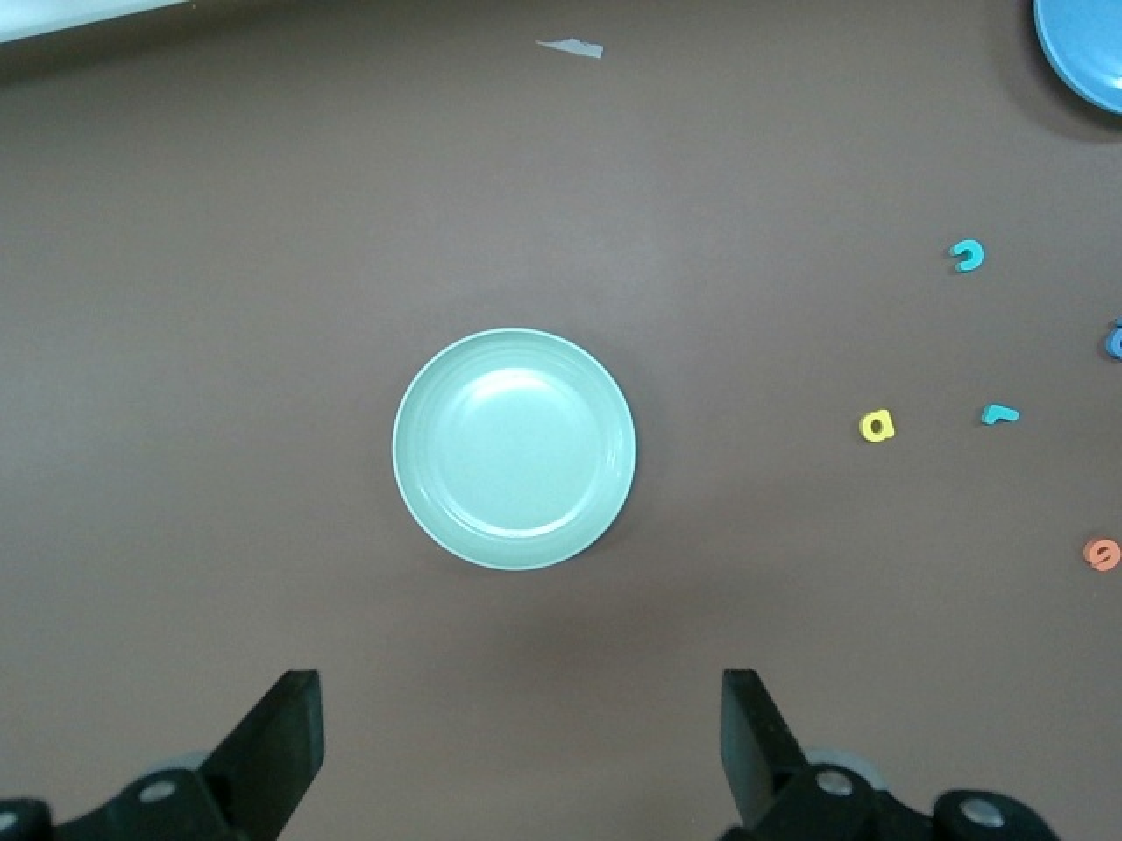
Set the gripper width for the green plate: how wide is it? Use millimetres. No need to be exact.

The green plate: about 199 millimeters.

